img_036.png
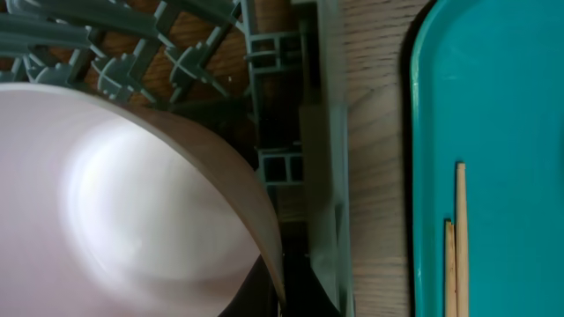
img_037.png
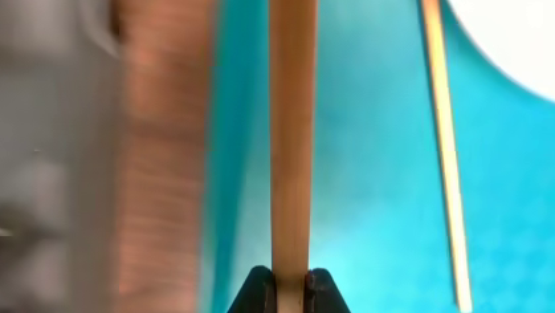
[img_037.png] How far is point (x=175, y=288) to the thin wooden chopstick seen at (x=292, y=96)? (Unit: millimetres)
185 millimeters
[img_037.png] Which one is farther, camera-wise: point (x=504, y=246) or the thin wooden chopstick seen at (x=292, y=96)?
point (x=504, y=246)
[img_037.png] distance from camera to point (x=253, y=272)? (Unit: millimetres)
91 millimeters
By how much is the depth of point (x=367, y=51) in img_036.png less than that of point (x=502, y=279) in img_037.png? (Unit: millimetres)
54 millimeters
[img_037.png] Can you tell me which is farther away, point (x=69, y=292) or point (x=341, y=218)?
point (x=341, y=218)
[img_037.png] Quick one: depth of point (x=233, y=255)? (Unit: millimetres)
219 millimeters
